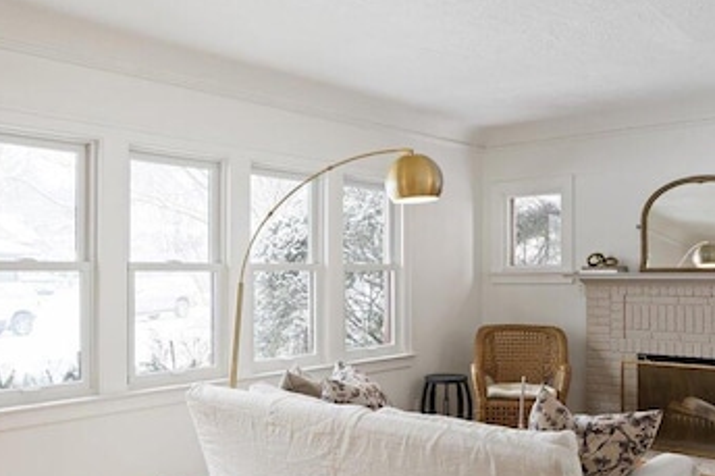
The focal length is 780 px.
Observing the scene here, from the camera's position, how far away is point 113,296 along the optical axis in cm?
408

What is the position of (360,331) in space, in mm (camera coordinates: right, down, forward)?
(24, 689, 5672)

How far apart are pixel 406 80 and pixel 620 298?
2.39m

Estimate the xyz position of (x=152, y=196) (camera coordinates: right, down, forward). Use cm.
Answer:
(-113, -23, 436)

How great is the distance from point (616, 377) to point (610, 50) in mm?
2641

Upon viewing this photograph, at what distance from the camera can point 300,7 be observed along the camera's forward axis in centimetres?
368

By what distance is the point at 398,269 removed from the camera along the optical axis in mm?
5914

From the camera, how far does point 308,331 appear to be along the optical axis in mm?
5216

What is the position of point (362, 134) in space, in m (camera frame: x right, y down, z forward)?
(0.04, -0.73, 5.61)

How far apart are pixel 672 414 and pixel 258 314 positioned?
3.11 meters

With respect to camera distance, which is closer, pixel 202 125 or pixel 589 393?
pixel 202 125

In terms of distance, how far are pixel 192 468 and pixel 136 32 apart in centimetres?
241

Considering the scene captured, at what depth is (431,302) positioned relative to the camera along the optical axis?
6.19 meters

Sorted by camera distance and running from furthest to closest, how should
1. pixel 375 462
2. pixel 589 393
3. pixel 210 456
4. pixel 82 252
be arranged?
pixel 589 393 > pixel 82 252 > pixel 210 456 > pixel 375 462

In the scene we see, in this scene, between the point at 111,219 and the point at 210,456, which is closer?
the point at 210,456

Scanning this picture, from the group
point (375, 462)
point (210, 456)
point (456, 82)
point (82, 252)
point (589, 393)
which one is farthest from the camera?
point (589, 393)

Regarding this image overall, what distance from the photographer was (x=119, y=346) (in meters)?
4.10

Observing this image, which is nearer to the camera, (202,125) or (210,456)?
(210,456)

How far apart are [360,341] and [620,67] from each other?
254 centimetres

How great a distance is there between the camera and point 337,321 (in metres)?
5.32

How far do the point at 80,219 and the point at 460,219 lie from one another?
340cm

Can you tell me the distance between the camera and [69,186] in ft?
13.2

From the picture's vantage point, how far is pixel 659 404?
5655 millimetres
